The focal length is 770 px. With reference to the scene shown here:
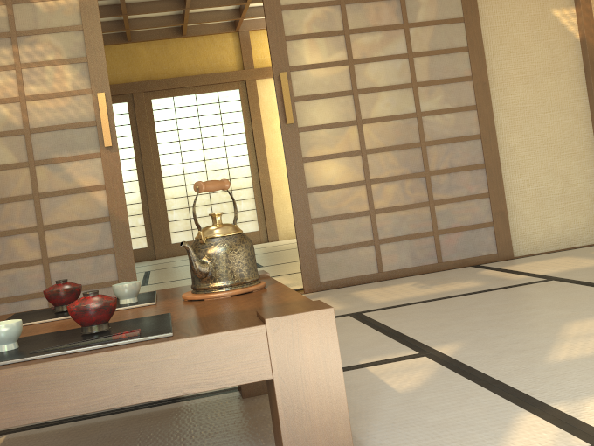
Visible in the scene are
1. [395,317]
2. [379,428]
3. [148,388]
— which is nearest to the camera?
[148,388]

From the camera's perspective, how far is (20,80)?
4.25 meters

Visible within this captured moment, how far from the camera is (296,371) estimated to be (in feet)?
4.68

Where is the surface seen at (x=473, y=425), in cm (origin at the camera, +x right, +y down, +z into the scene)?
(40, 45, 175)

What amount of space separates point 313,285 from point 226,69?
255 inches

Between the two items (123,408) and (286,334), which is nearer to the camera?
(286,334)

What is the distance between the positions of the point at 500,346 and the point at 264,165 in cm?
819

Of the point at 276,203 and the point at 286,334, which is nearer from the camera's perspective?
the point at 286,334

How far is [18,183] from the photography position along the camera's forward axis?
4.26 metres

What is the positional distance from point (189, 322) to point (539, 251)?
375 cm

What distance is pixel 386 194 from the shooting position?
4622 millimetres

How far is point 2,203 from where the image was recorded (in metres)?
4.25

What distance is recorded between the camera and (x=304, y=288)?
14.9 feet

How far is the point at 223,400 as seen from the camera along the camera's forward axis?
230 cm

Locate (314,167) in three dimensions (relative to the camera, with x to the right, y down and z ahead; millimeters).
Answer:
(100, -327, 4546)

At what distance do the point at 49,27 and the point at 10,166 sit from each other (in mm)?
803

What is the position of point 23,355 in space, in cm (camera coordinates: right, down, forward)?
(-50, 24, 142)

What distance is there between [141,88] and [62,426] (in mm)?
8379

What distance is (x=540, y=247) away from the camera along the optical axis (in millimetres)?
4903

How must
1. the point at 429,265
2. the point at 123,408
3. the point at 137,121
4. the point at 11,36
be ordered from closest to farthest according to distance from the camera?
the point at 123,408
the point at 11,36
the point at 429,265
the point at 137,121

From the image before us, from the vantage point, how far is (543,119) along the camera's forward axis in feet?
16.1

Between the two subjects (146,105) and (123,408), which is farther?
(146,105)

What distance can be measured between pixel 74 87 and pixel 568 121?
120 inches
